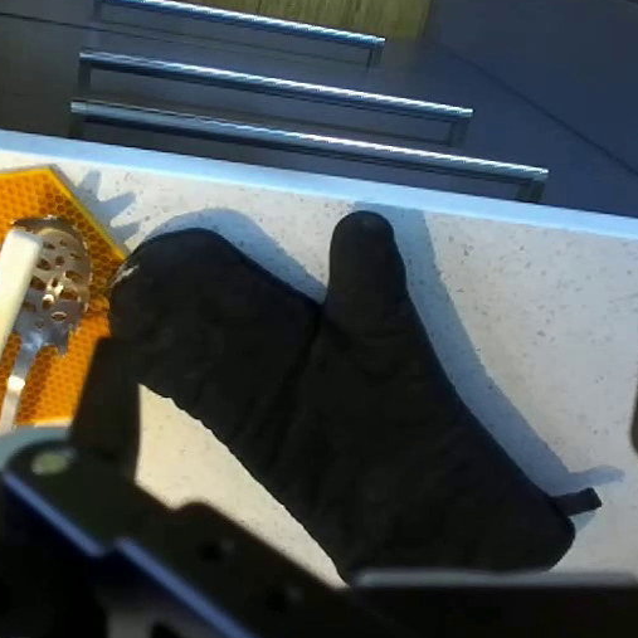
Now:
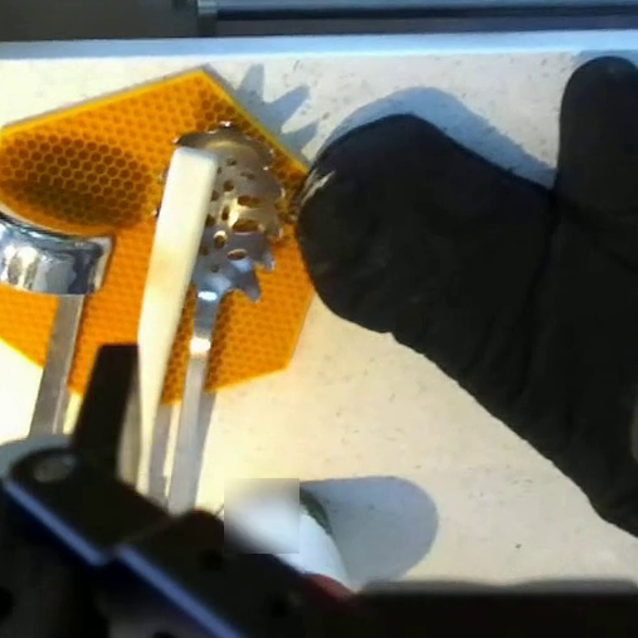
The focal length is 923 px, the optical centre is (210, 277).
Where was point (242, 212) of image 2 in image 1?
[67, 283]
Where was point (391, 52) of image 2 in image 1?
[204, 178]
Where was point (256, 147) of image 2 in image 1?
[78, 237]
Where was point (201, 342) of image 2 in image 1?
[18, 382]
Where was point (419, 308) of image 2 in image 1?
[194, 383]
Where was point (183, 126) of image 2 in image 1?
[28, 209]
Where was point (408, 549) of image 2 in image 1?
hidden
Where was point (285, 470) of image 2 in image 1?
hidden
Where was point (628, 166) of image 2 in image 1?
[373, 299]
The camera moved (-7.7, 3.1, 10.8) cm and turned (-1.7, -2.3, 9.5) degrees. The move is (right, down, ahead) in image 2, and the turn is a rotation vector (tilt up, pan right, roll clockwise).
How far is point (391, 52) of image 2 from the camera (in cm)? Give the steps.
Same point in image 1: (204, 178)
Lens distortion: small
With the camera's turn undone = (204, 178) rotated by (1.7, 2.3, -9.5) degrees = (222, 150)
Shift in x = 222 - 391 = -169 px
Pixels from centre = 222 - 210 = 12 px
Depth = (focal length * move right - pixels from centre * move ahead) / shift = (923 * (-7.7) - 12 * 10.8) / (-169) = (-7107.1 - 129.6) / (-169) = -7236.7 / (-169) = 42.8 cm
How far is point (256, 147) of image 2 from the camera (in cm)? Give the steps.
Same point in image 1: (78, 237)
Lens distortion: small
With the camera's turn undone = (78, 237) rotated by (1.7, 2.3, -9.5) degrees = (108, 229)
Shift in x = 108 - 256 = -148 px
Pixels from centre = 108 - 210 = -102 px
Depth = (focal length * move right - pixels from centre * move ahead) / shift = (923 * (-7.7) - (-102) * 10.8) / (-148) = (-7107.1 - (-1101.6)) / (-148) = -6005.5 / (-148) = 40.6 cm
